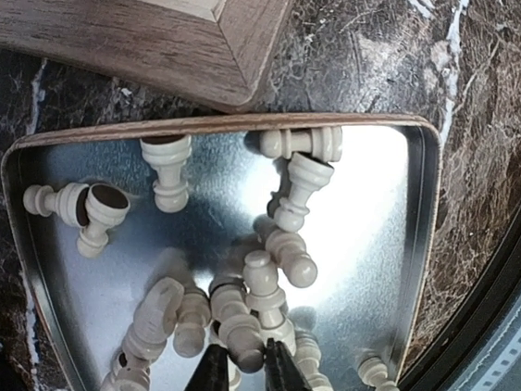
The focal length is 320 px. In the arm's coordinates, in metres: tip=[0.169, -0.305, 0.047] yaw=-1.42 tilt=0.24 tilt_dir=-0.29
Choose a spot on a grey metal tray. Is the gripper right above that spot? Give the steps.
Grey metal tray: at (387, 241)
Spot straight below the gripper: (241, 317)
Offset right in the image ≈ 0.065 m
Offset up in the image ≈ 0.021 m
Image right, in the arm's axes = (cos(yaw), sin(yaw)) = (cos(-1.42), sin(-1.42)) = (0.150, -0.989)
Image up, in the arm's axes = (-sin(yaw), cos(yaw)) = (0.989, 0.150)
Move = offset right · image right + offset up · image up = 0.065 · (0.150, -0.989) + 0.021 · (0.989, 0.150) = (0.031, -0.061) m
Target = tip + move = (0.169, -0.305) + (0.031, -0.061) = (0.200, -0.366) m
Length of the move = √(0.031² + (-0.061)²) = 0.068 m
Lined up (within 0.02 m)? 0.068 ≥ 0.02, so no
